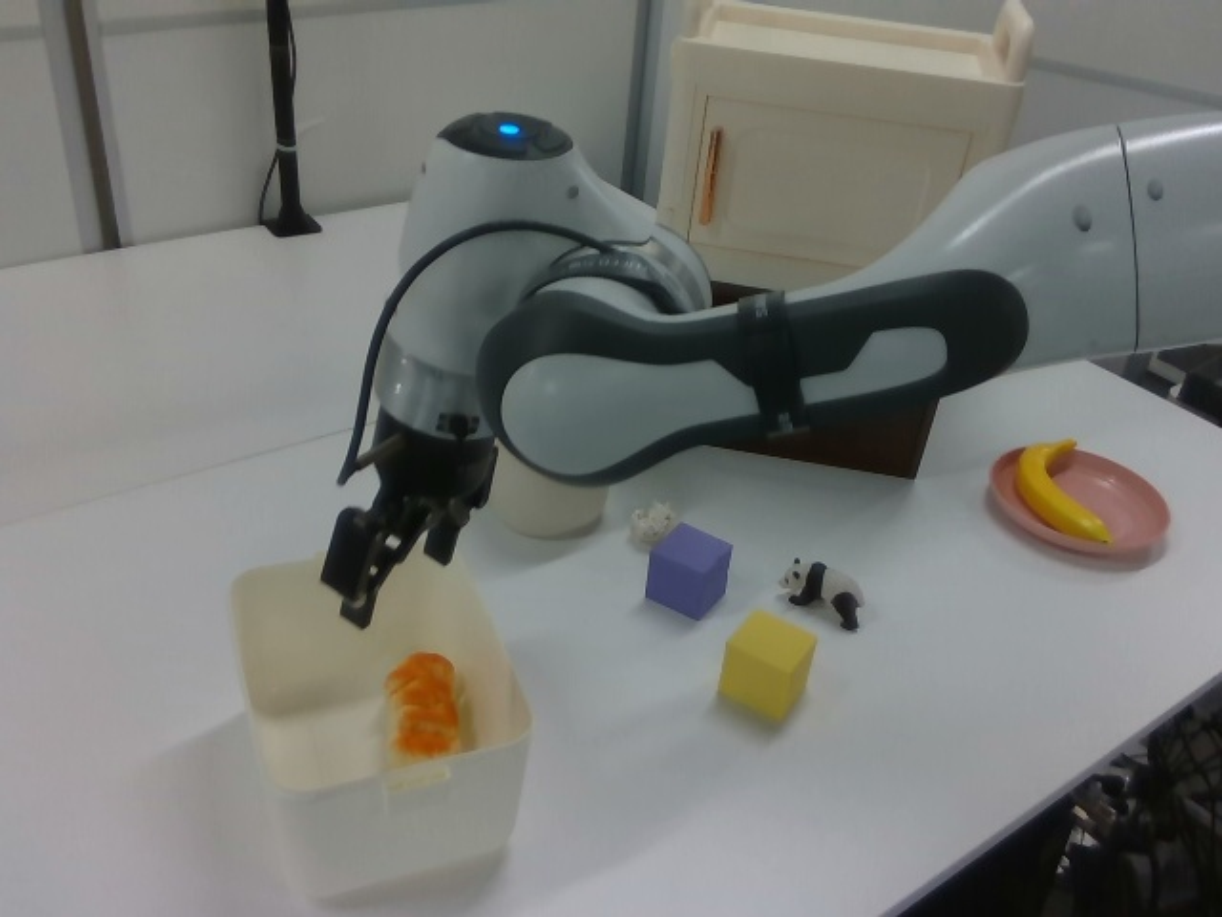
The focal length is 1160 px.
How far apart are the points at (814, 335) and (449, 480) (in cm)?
27.9
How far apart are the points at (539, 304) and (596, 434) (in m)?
0.070
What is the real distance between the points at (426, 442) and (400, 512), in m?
0.059
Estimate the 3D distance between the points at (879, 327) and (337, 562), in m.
0.382
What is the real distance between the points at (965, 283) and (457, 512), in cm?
40.0
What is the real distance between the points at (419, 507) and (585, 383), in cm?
24.5
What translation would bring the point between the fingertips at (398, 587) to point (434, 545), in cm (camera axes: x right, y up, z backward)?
2.1, 2.7, -2.7
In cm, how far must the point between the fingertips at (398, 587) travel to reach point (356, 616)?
5.8
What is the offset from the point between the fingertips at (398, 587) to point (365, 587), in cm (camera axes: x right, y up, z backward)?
-0.8, 0.8, 7.1
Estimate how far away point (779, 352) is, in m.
0.525
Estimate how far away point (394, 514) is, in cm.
72.7
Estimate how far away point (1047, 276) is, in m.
0.517
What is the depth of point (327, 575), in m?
0.731
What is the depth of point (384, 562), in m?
0.746
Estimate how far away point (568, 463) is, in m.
0.560
